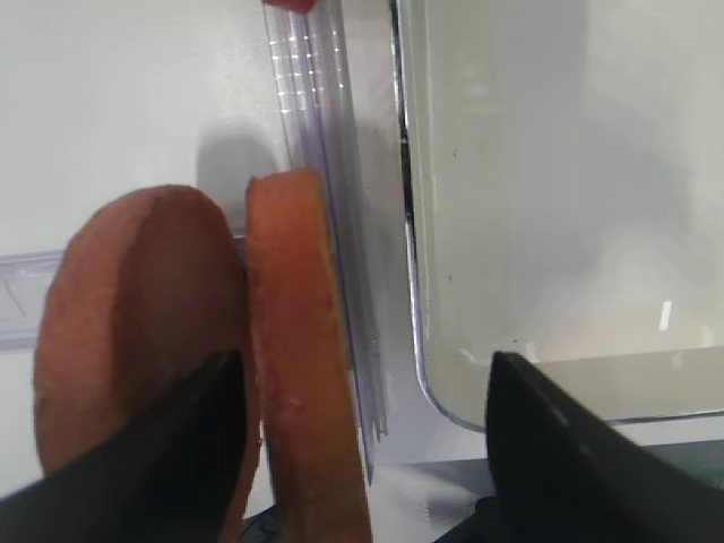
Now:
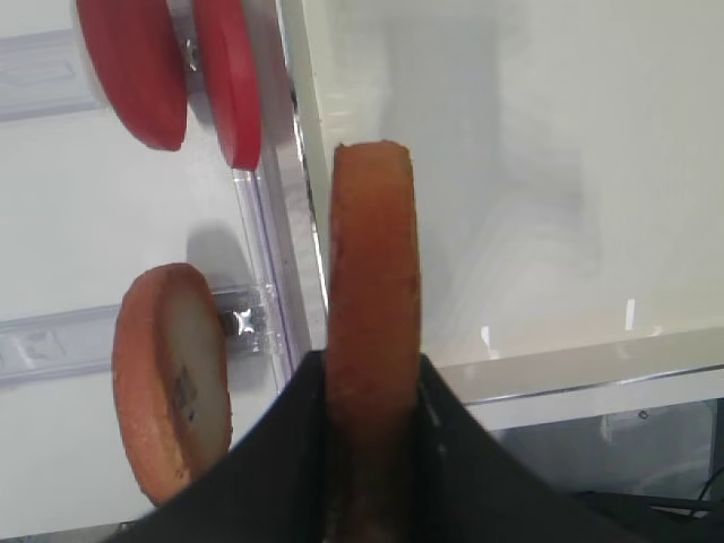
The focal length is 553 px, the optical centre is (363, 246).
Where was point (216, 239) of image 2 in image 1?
[243, 153]
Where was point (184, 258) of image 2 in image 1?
[192, 177]
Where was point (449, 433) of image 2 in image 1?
on the gripper
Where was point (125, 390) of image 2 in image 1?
[55, 427]
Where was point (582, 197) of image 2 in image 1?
out of view
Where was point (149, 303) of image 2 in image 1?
[112, 258]
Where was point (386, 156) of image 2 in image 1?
moved
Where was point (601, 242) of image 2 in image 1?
out of view
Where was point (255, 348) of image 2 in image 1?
hidden
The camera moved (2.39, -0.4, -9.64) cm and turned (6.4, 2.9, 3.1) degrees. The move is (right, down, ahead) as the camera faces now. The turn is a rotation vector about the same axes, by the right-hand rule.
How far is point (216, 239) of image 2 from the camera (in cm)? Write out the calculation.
Match in image 1: (243, 153)
Lens distortion: small
Corrected for the turn = (243, 153) rotated by (-6.4, -2.9, -3.1) degrees = (212, 222)
Disparity in y = 222 - 239 = -17 px
Pixels from centre = 222 - 246 = -24 px
Depth = (focal length * move down - pixels from centre * move ahead) / disparity = (553 * (-0.4) - (-24) * (-9.64)) / (-17) = (-221.2 - 231.36) / (-17) = -452.56 / (-17) = 26.6 cm
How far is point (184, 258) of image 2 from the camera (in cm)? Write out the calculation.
Match in image 1: (192, 177)
Lens distortion: small
Corrected for the turn = (192, 177) rotated by (-6.4, -2.9, -3.1) degrees = (160, 249)
Disparity in x = 160 - 184 = -24 px
Pixels from centre = 160 - 363 = -203 px
Depth = (focal length * move right - pixels from centre * move ahead) / disparity = (553 * 2.39 - (-203) * (-9.64)) / (-24) = (1321.67 - 1956.92) / (-24) = -635.25 / (-24) = 26.5 cm
